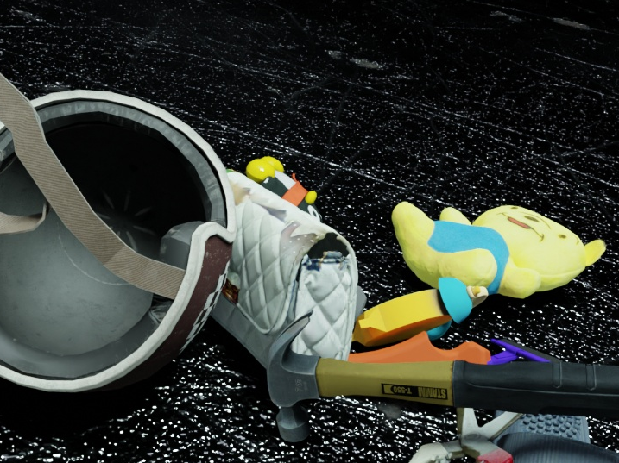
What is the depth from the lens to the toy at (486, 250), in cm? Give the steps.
Opposite edges: (392, 223), (603, 253)
Actual size parallel to the image plane ≈ 23.6 cm
Apparent size = √((603 - 392)² + (253 - 223)²) = 213 px
Focal length ≈ 790 px
Depth = focal length · actual size / apparent size = 790 · 23.6 / 213 = 87.5 cm
